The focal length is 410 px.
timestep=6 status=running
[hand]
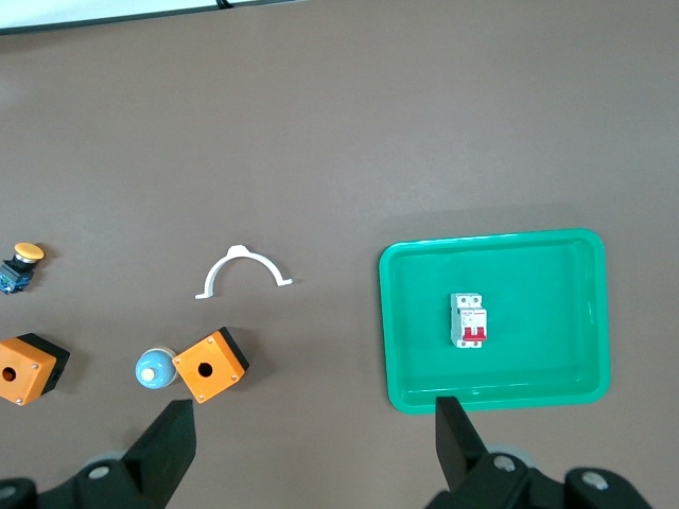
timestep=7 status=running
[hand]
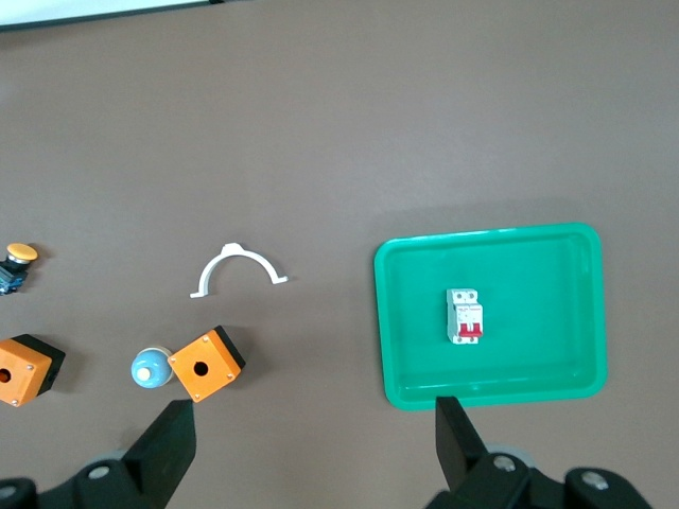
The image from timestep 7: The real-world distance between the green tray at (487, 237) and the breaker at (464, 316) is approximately 125 mm.
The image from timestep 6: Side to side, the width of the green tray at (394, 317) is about 338 mm.
